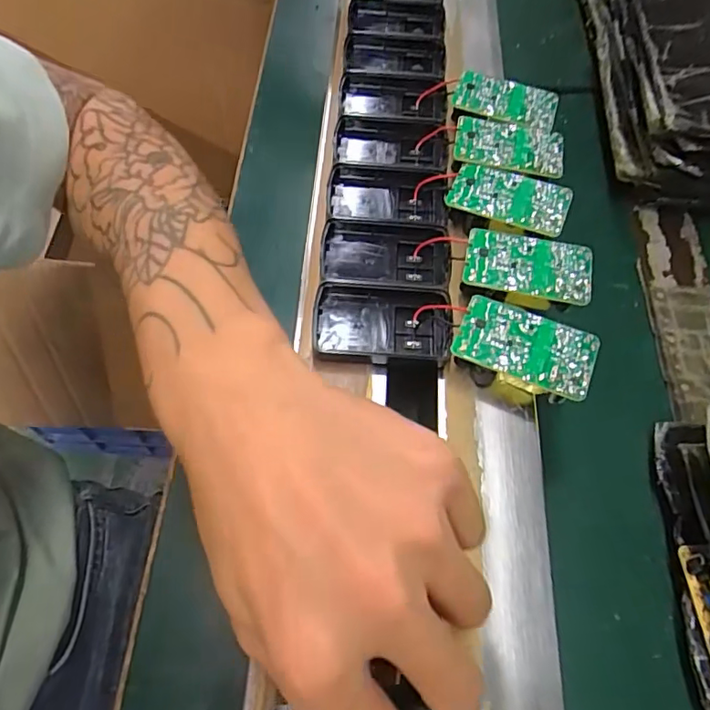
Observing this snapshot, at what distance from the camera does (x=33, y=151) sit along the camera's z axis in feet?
0.761

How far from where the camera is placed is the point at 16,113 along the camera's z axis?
8.90 inches

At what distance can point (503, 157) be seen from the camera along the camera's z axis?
0.313 metres

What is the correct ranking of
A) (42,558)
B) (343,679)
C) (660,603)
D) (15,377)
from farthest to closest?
(15,377) > (42,558) > (660,603) > (343,679)

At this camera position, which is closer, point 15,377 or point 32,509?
point 32,509

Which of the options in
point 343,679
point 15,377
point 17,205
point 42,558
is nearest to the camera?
point 343,679

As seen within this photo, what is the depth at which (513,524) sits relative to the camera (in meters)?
0.239

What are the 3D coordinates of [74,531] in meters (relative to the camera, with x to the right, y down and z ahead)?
(-0.200, 0.126, 0.384)

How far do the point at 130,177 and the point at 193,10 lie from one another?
1.644ft

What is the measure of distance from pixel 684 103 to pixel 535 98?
94 mm

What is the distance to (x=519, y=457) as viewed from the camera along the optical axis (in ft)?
0.841

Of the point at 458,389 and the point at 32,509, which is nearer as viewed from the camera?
the point at 458,389

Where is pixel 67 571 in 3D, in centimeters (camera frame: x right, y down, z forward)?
(-19.4, 14.6, 36.4)

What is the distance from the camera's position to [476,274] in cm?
27.5

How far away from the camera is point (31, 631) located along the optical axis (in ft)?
1.094

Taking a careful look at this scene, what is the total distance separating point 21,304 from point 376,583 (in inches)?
15.67

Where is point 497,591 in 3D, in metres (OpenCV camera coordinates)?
(0.060, 0.100, 0.226)

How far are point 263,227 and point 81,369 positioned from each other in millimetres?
209

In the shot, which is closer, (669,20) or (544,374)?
(544,374)

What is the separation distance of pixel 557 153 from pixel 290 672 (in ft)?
0.982

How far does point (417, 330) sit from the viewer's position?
0.282 metres

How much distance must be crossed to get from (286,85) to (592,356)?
36.5cm

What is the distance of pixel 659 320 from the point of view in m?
0.345
